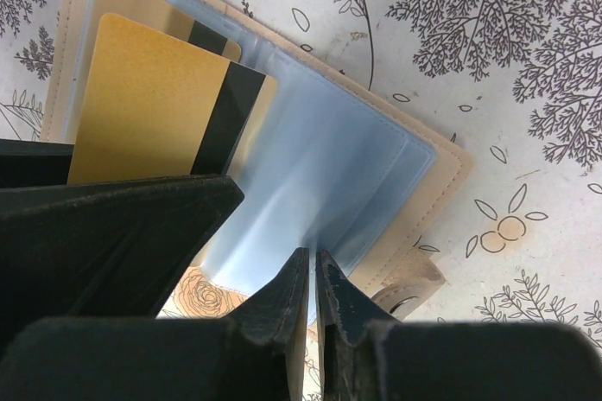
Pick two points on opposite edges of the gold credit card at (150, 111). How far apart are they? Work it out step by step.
Physical size ≈ 5.4 cm
Opposite edges: (83, 97), (256, 133)
Size in pixels = √((256 - 83)² + (133 - 97)²) = 177 px
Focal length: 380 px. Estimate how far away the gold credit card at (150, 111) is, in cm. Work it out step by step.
Distance from the camera = focal length · physical size / size in pixels = 380 · 5.4 / 177 = 11.6 cm
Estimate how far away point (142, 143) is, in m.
0.119
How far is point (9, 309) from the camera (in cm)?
9.4
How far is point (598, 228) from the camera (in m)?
0.126
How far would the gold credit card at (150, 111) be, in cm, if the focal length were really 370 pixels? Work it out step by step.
Distance from the camera = focal length · physical size / size in pixels = 370 · 5.4 / 177 = 11.3 cm
